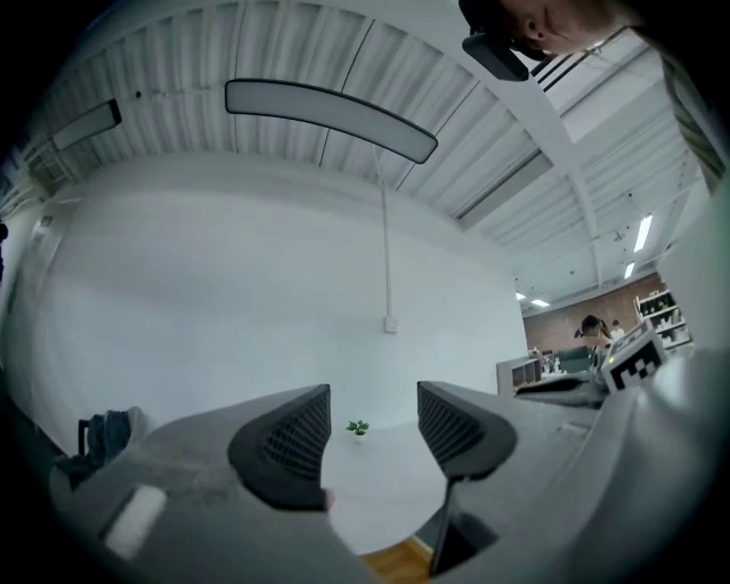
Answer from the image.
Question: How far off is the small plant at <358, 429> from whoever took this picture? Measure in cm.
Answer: 63.6 cm

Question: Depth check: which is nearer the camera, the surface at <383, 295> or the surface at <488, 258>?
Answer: the surface at <383, 295>

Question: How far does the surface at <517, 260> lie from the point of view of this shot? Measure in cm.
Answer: 241.6 cm

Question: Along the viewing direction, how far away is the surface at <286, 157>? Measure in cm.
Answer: 106.8 cm

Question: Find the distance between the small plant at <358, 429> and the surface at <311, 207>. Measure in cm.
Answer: 127.1 cm

